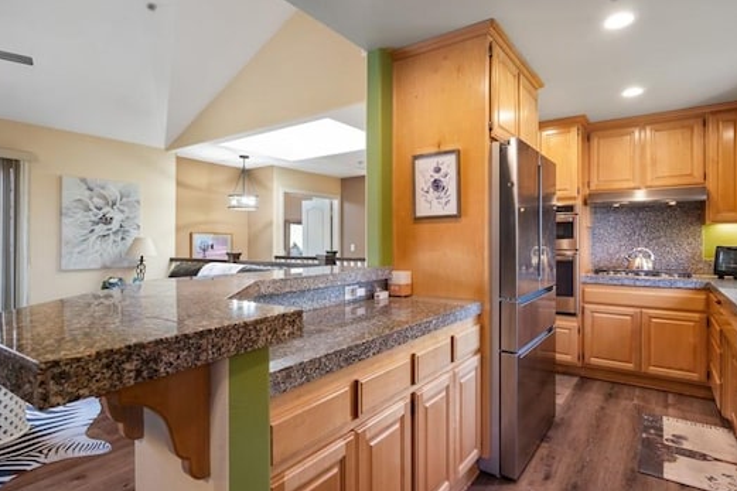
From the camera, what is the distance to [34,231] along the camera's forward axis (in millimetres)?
4607

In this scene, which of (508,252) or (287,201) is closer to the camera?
(508,252)

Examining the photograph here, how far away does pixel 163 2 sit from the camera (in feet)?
12.4

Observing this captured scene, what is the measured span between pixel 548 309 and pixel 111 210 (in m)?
5.09

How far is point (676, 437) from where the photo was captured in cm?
245

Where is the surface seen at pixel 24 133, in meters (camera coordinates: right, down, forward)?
(-3.66, -1.21, 4.55)

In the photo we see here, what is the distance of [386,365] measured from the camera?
146 centimetres

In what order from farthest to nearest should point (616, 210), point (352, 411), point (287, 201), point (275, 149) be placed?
point (287, 201) → point (275, 149) → point (616, 210) → point (352, 411)

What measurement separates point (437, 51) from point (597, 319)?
104 inches

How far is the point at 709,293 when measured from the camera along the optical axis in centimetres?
289

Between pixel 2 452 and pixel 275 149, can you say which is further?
pixel 275 149

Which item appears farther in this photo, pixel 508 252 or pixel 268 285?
pixel 508 252

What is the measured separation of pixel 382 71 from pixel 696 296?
2901 mm

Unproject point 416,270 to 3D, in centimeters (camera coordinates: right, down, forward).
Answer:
(29, 15, 240)

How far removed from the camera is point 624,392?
3202mm

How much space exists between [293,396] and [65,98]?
485 cm

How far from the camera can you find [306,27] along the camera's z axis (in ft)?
13.8

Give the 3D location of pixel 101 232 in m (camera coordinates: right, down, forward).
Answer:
(-3.20, -0.16, 5.09)

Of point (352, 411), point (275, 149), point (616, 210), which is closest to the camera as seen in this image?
point (352, 411)

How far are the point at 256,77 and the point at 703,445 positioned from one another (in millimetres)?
5132

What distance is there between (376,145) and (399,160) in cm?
17

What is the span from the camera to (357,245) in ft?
27.9

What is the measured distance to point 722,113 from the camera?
308cm
